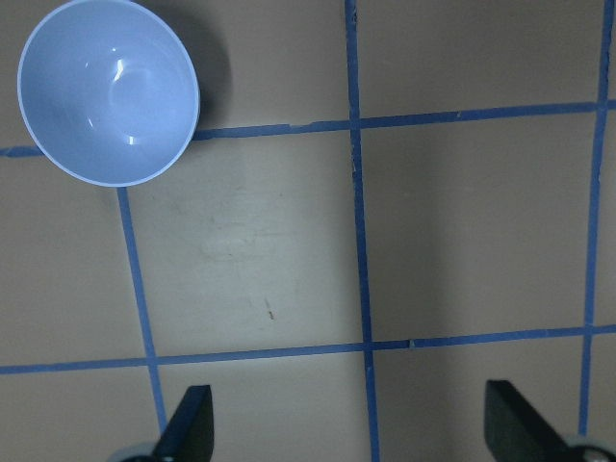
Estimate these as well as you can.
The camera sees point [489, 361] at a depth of 49.2 centimetres.
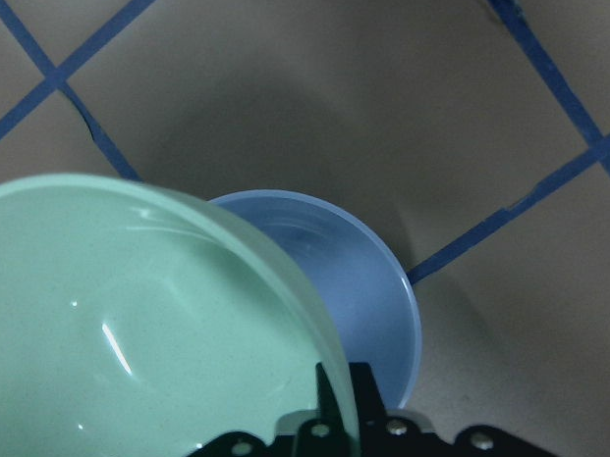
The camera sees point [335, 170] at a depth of 28.0 centimetres.
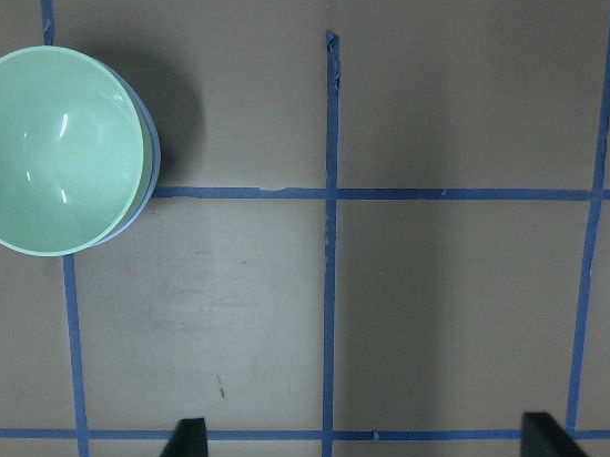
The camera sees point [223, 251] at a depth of 47.2 centimetres.
